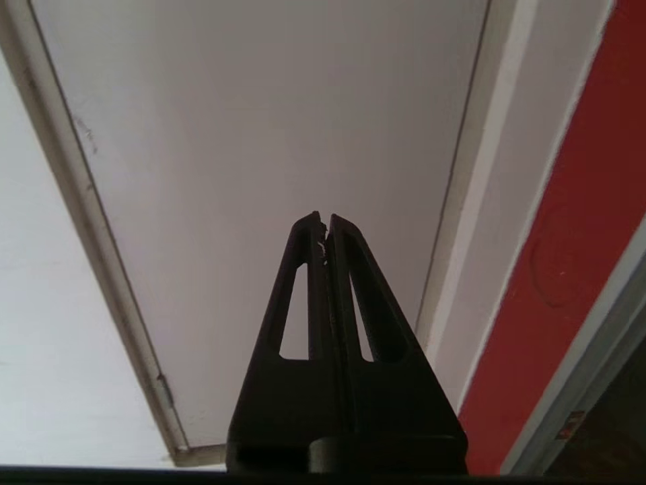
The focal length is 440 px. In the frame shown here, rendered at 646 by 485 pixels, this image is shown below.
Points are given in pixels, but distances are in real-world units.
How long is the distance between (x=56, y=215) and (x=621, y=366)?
2.674 ft

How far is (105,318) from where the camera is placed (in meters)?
0.68

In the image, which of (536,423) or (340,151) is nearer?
(340,151)

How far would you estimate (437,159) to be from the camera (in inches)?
23.50

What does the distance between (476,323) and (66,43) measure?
70.8 centimetres

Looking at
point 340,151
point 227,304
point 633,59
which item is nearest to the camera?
point 633,59

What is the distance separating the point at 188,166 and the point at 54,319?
1.156ft

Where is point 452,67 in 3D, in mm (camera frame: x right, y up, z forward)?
(150, 205, 526)

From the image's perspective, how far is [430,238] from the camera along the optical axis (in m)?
0.67

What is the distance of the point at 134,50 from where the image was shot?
1.573ft

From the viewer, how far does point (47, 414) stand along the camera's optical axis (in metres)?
0.79

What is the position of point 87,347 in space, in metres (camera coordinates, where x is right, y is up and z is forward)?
(-0.402, -0.179, 0.706)

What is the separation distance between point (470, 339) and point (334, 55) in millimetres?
525

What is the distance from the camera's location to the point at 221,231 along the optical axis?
63.0 centimetres

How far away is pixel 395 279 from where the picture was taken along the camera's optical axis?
0.72 metres

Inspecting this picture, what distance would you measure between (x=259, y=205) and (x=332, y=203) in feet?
0.34

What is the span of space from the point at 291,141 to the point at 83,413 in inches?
26.34

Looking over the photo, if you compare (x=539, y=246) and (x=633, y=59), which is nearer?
(x=633, y=59)

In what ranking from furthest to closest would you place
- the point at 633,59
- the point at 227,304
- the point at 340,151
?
the point at 227,304 → the point at 340,151 → the point at 633,59

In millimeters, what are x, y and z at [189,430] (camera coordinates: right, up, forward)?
(-291, -409, 919)

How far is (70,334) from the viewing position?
2.250ft

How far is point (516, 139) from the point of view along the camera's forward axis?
547mm
